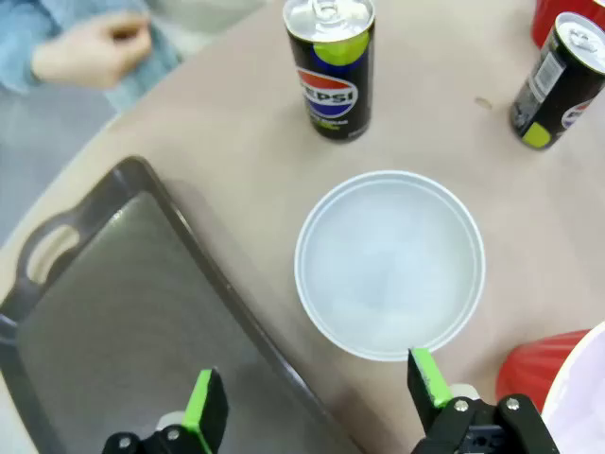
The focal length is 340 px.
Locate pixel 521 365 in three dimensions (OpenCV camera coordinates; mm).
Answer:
(141, 82, 170)

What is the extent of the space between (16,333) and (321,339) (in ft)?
0.992

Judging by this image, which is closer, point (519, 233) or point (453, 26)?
point (519, 233)

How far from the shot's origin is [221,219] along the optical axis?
26.2cm

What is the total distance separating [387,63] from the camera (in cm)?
28.9

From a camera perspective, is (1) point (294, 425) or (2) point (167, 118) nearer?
(1) point (294, 425)

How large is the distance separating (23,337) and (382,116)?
1.303 ft

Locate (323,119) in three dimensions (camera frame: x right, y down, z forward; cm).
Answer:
(2.0, -8.4, 24.1)

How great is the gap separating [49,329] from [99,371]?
0.227 ft

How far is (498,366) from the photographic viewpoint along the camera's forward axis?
217mm

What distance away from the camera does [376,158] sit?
0.871 ft

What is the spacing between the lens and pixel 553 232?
0.239 metres

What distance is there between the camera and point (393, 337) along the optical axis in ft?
0.713

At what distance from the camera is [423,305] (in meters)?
0.222

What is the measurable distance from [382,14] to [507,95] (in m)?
0.154

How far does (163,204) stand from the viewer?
0.254 metres

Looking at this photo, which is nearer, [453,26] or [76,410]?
[76,410]

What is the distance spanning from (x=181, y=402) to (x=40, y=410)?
0.170m

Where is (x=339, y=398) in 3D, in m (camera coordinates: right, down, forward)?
(0.031, 0.116, 0.222)

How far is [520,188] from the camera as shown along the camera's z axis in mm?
251

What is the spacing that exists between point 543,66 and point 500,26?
172mm
